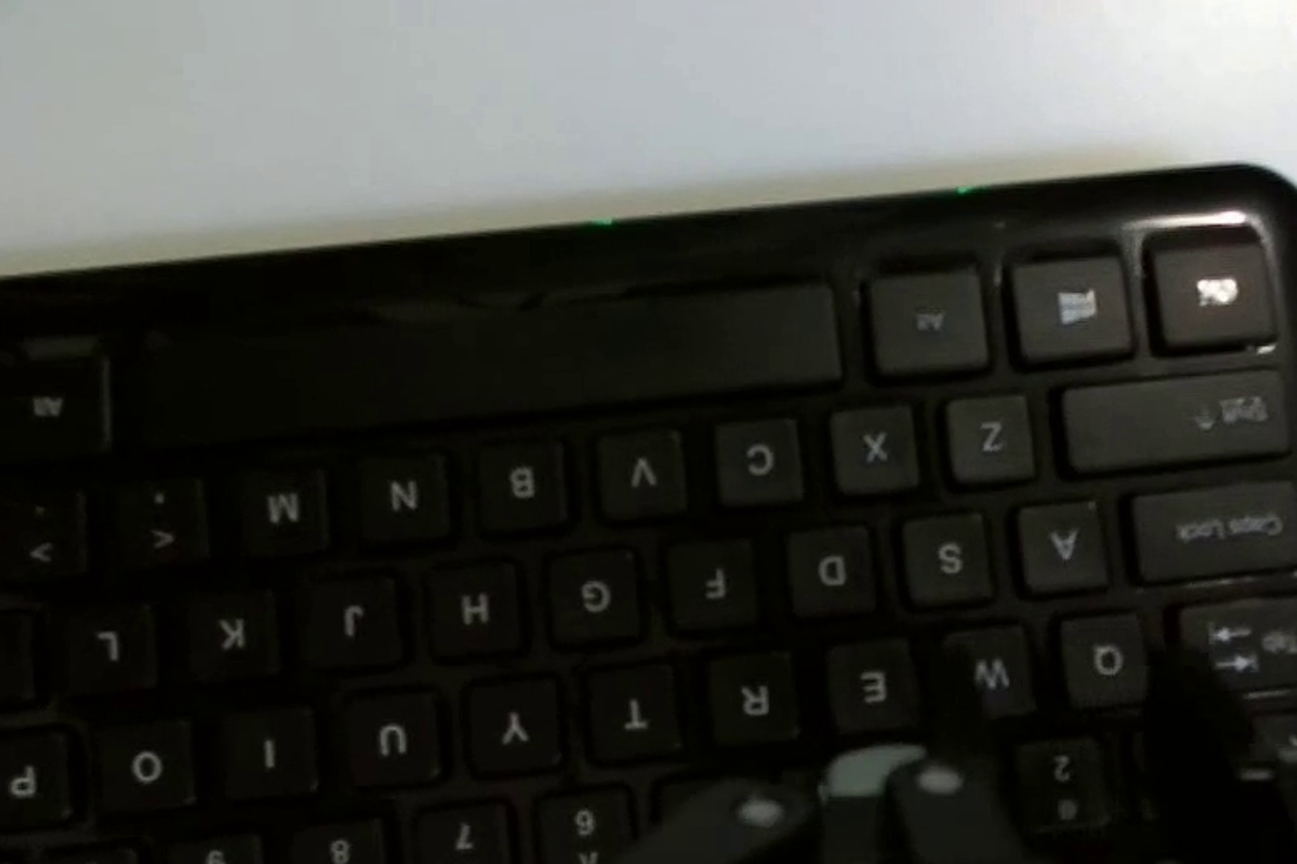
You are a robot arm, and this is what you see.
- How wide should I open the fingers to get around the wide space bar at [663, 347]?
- The real width of the wide space bar at [663, 347] is roughly 1.8 cm.
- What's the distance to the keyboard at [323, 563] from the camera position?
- The keyboard at [323, 563] sits 19.6 cm from the camera.
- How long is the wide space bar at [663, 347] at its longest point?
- The longest side of the wide space bar at [663, 347] is approximately 11.4 cm.
